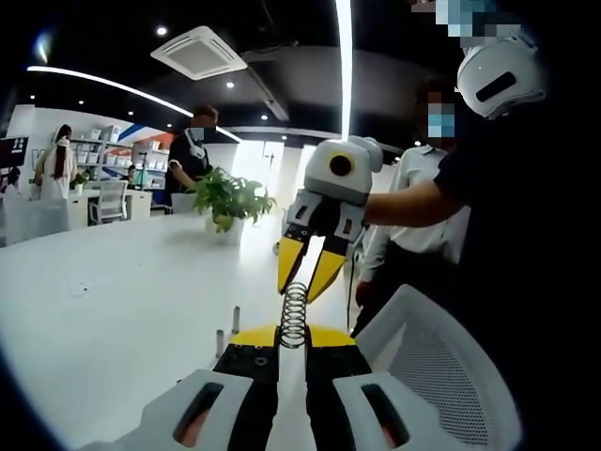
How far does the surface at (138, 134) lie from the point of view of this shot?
3.61 m.
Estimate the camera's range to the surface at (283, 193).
5.24 m.
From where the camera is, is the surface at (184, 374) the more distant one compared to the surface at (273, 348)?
Yes.
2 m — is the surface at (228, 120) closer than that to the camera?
No.
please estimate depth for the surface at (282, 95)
3.27 m.
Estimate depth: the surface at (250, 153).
5.25 m.
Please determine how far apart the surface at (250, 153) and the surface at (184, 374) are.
5.72 m.
